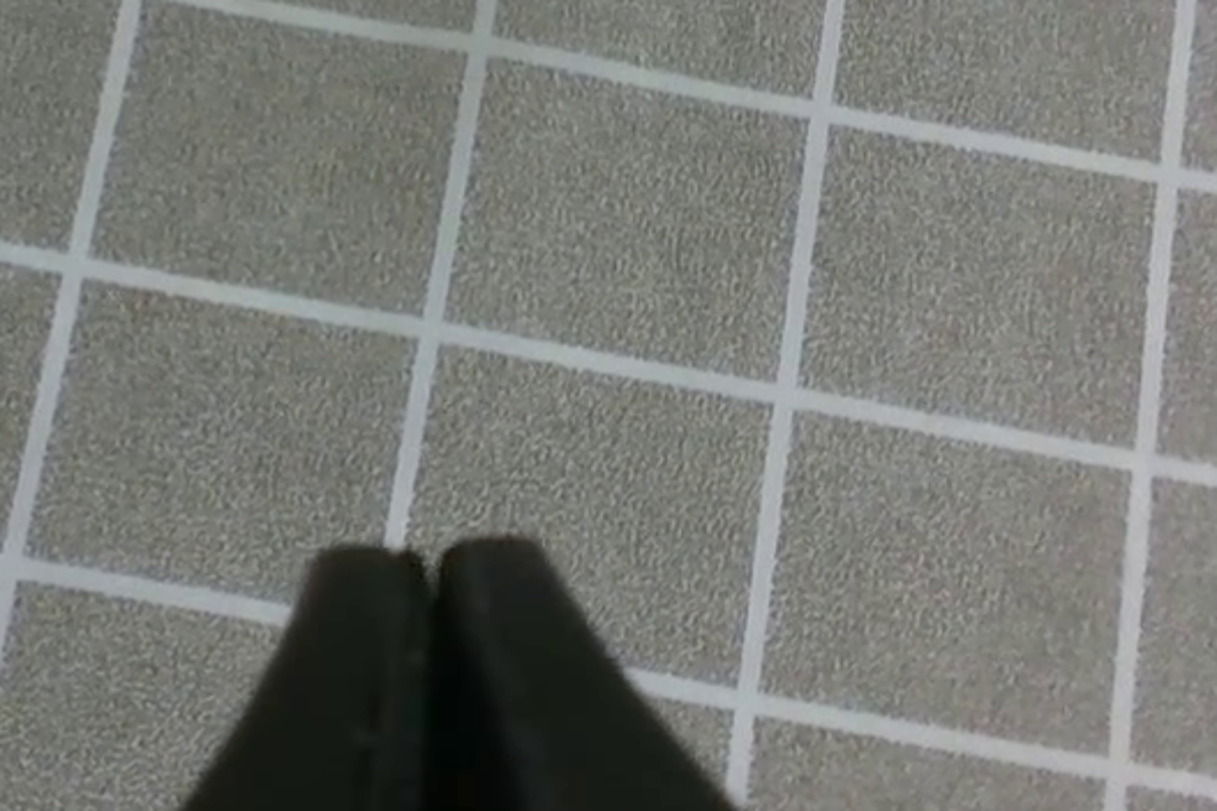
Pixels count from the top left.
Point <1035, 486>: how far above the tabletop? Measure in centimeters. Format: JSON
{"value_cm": 0.0}
